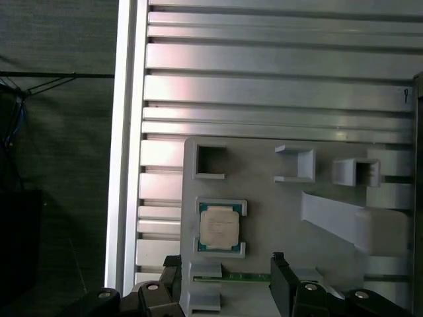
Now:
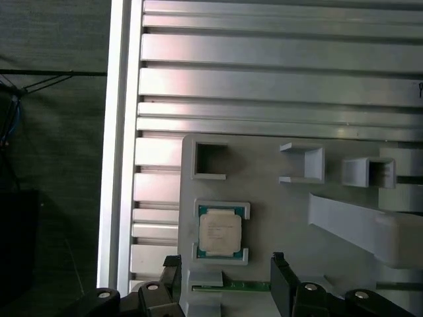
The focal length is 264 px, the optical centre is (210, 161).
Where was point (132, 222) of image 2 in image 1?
[137, 218]
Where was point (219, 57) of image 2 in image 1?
[218, 65]
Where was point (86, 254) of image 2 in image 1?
[88, 252]
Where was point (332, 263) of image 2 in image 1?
[323, 256]
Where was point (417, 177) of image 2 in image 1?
[403, 177]
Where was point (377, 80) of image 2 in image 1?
[365, 87]
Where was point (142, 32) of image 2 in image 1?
[147, 42]
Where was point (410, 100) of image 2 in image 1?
[397, 105]
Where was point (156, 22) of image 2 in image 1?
[160, 33]
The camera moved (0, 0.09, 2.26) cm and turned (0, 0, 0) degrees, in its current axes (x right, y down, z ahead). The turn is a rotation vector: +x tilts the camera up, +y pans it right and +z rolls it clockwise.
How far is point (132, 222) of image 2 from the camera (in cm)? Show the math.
In image 1: (137, 218)
Lens distortion: small
Without the rotation = (137, 218) rotated by (0, 0, 0) degrees = (137, 218)
Shift in x = 137 - 132 = 5 px, too small to triangulate
Depth ≈ 29.1 cm
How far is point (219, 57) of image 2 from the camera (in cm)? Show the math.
In image 1: (218, 65)
Lens distortion: small
Without the rotation = (218, 65) rotated by (0, 0, 0) degrees = (218, 65)
Shift in y = 65 - 57 = 8 px, too small to triangulate
Depth ≈ 29.5 cm
